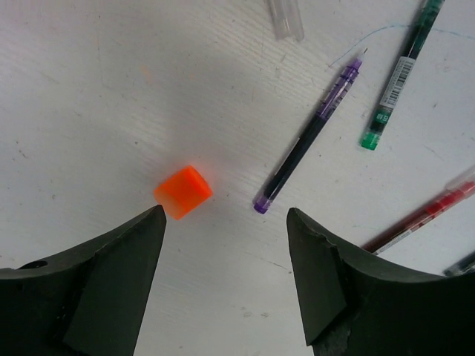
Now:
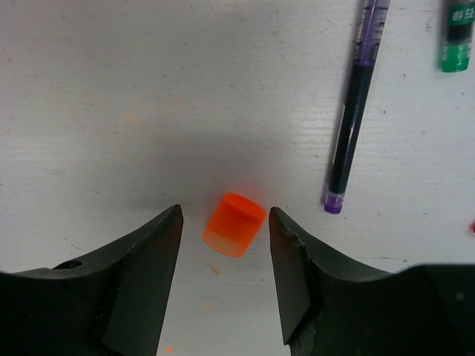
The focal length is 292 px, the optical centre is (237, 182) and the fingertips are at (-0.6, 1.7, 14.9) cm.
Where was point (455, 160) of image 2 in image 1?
[347, 208]
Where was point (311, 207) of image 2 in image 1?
[245, 202]
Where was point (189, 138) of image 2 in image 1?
[182, 109]
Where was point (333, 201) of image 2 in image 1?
[263, 202]
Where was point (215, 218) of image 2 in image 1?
[171, 181]
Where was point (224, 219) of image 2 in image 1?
[179, 185]
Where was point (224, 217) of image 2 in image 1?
[180, 183]
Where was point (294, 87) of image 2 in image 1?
[273, 110]
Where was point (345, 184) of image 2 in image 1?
[276, 194]
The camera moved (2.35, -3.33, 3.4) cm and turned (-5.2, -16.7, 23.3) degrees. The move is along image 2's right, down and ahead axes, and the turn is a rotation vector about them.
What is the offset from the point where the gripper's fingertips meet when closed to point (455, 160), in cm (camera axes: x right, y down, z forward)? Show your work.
Match in image 1: (347, 208)
Lens distortion: small
With the camera's turn undone = (347, 208) rotated by (5.2, 16.7, -23.3) degrees = (454, 111)
Disparity in y = 111 − 160 = -49 px
Pixels from centre = 111 − 182 = -71 px
Depth = (focal length × move down − pixels from centre × move ahead) ÷ disparity = (292 × (-3.33) − (-71) × 3.4) ÷ (-49) = (-972.36 − (-241.4)) ÷ (-49) = -730.96 ÷ (-49) = 14.9 cm
Right of the camera ≈ 11.3 cm
Down from the camera ≈ -1.1 cm
From the fingertips = (right, down, depth) − fingertips = (11.3, -1.1, 14.9) − (-0.6, 1.7, 14.9) = (11.9, -2.8, 0.0) cm
Would the fingertips close on that exact spot? no
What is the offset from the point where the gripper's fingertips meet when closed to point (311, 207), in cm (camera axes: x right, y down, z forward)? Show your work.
Match in image 1: (245, 202)
Lens distortion: small
With the camera's turn undone = (245, 202) rotated by (5.2, 16.7, -23.3) degrees = (333, 154)
Disparity in y = 154 − 207 = -53 px
Pixels from centre = 154 − 182 = -28 px
Depth = (focal length × move down − pixels from centre × move ahead) ÷ disparity = (292 × (-3.33) − (-28) × 3.4) ÷ (-53) = (-972.36 − (-95.2)) ÷ (-53) = -877.16 ÷ (-53) = 16.6 cm
Right of the camera = (x − centre x) × depth ÷ focal length = (311 − 237) × 16.6 ÷ 292 = 4.2 cm
Down from the camera = (y − centre y) × depth ÷ focal length = (207 − 182) × 16.6 ÷ 292 = 1.4 cm
From the fingertips = (right, down, depth) − fingertips = (4.2, 1.4, 16.6) − (-0.6, 1.7, 14.9) = (4.8, -0.3, 1.7) cm
Would the fingertips close on that exact spot? maybe
